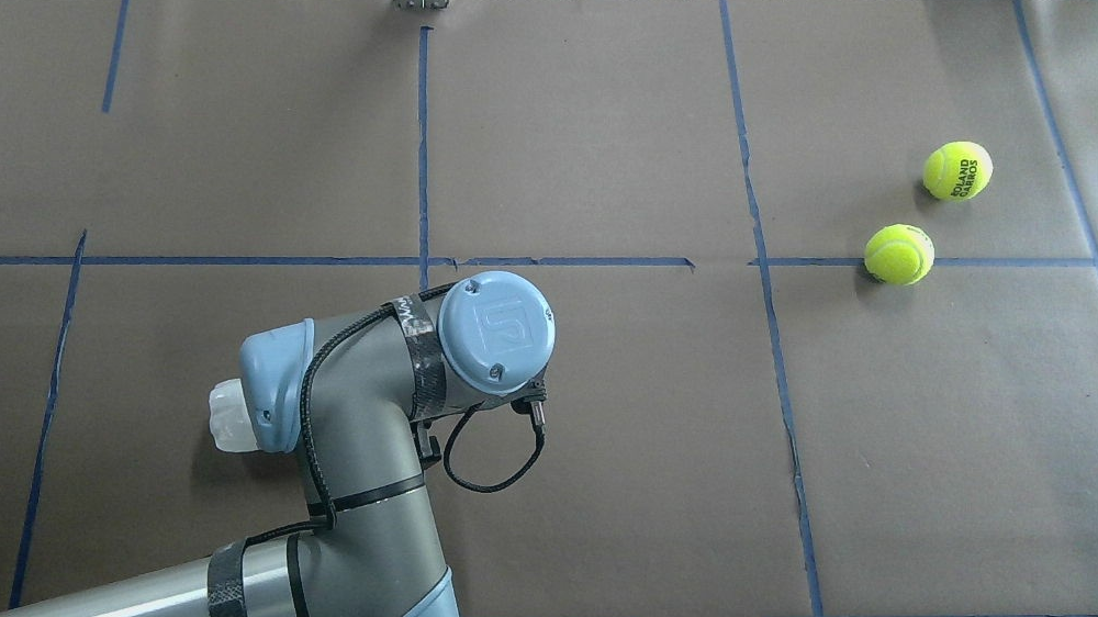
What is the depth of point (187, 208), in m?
0.927
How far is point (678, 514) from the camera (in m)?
0.796
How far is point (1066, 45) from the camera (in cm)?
102.4
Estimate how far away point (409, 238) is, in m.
0.903
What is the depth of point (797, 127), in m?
0.967
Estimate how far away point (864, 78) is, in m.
0.990
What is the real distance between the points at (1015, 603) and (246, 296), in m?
0.866
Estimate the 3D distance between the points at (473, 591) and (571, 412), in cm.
21.6
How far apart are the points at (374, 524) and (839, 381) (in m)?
0.629
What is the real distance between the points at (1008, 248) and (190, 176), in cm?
97.8
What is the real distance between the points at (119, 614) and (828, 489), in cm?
69.4
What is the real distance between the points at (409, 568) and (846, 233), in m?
0.735
